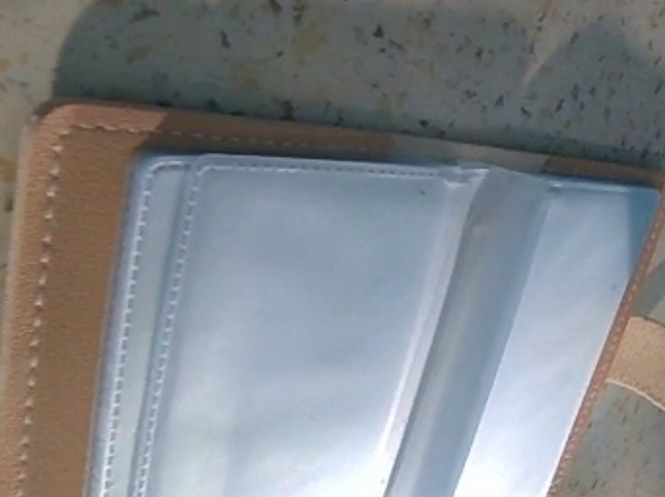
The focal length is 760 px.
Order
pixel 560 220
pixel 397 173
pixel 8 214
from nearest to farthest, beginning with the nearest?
pixel 8 214 → pixel 397 173 → pixel 560 220

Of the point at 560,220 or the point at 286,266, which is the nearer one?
the point at 286,266

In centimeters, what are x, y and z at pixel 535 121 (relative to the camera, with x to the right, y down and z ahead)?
(4.2, -2.6, 15.4)

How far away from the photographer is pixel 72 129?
0.092 m

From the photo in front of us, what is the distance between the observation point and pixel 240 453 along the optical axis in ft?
0.408

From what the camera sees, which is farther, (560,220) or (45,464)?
(560,220)

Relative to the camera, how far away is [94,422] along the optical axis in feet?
0.352

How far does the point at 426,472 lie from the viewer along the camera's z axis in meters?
0.161

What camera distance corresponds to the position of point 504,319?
15.3 cm

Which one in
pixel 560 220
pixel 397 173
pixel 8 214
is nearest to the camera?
pixel 8 214

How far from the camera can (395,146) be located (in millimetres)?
128

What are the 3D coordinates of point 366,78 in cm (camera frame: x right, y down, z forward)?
(0.6, -2.7, 12.3)

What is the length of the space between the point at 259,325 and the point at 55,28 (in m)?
0.050

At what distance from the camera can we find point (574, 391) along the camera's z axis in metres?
0.190

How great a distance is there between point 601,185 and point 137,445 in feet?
0.348

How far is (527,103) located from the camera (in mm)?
150

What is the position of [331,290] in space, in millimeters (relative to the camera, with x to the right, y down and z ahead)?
(0, 7, 122)

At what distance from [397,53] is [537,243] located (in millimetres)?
50

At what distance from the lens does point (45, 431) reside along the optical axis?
105 mm

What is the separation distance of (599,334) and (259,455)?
0.100 meters

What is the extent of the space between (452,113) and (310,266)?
0.042m

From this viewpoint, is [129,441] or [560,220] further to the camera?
[560,220]
